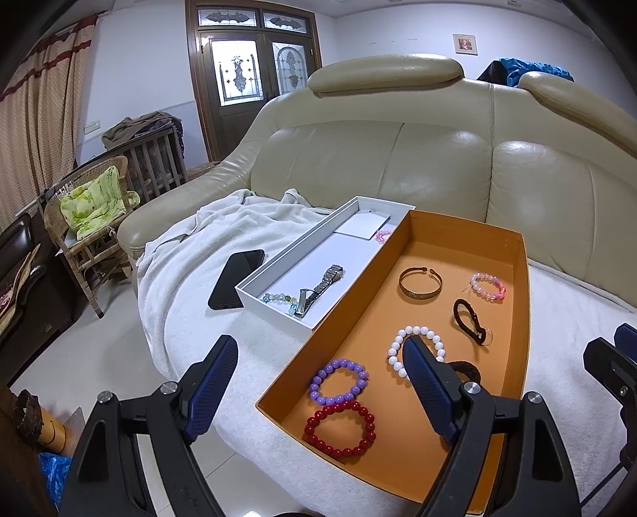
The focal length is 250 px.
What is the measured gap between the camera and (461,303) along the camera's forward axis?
26.1 cm

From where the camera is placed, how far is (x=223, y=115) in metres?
2.272

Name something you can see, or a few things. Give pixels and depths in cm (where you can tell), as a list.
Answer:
- red bracelet [340,429]
- watch [322,284]: 34.2 cm
- white box [278,274]: 37.3 cm
- orange box [522,318]: 19.5 cm
- white bracelet [393,352]

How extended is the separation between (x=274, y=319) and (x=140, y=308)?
0.342 meters

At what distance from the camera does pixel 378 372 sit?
232 millimetres

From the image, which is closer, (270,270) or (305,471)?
(305,471)

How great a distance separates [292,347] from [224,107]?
118.10 inches

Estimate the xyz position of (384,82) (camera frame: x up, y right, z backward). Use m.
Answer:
(0.553, 0.192, -0.533)

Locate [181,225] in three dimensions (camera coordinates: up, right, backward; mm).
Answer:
(123, -356, -559)

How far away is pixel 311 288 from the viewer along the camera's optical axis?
350mm

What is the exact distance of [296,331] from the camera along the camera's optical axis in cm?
27.0

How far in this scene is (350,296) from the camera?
0.858 ft

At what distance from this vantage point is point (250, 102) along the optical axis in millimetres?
2459

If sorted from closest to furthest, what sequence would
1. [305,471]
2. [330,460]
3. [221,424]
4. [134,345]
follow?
[330,460] < [305,471] < [221,424] < [134,345]

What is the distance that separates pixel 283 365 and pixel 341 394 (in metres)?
0.079

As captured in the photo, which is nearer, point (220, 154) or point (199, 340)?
point (199, 340)

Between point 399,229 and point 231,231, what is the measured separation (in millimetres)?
346

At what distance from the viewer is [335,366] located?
244 millimetres
